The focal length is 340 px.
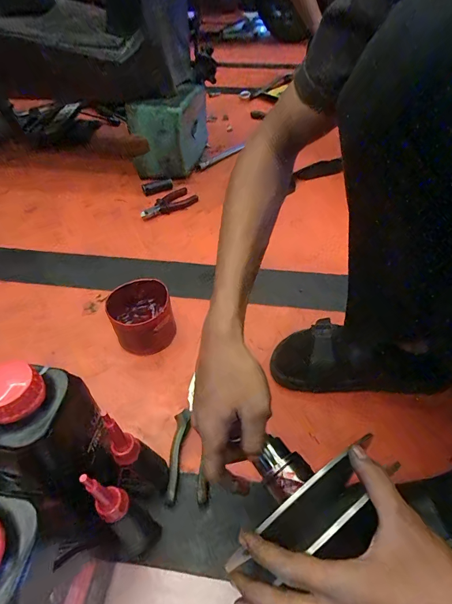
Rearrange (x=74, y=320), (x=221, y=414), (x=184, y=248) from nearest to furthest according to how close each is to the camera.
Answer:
1. (x=221, y=414)
2. (x=74, y=320)
3. (x=184, y=248)

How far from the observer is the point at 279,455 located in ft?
1.10

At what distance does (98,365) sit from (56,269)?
305 millimetres

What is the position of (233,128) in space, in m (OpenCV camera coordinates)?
(0.027, -0.639, 1.243)

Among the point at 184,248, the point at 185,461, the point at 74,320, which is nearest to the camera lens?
the point at 185,461

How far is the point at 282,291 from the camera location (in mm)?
652

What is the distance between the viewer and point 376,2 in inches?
11.62

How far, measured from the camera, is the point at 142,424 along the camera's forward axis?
475mm

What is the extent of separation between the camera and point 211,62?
41.13 inches

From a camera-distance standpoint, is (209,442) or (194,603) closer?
(209,442)

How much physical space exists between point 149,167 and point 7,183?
39.5 cm

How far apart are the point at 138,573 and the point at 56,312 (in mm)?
443

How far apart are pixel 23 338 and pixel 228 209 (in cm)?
45.2

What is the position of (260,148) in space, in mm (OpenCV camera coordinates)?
(36, -162, 356)

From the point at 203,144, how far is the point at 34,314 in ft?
2.48

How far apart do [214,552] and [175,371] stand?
9.72 inches

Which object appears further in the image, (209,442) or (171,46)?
(171,46)

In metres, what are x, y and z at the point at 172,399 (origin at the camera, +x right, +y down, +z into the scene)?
(-0.080, 0.147, 0.507)

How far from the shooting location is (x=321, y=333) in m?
0.52

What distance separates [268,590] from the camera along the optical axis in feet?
0.78

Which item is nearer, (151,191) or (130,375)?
(130,375)

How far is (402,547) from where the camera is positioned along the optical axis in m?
0.22

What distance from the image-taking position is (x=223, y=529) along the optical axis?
15.33 inches
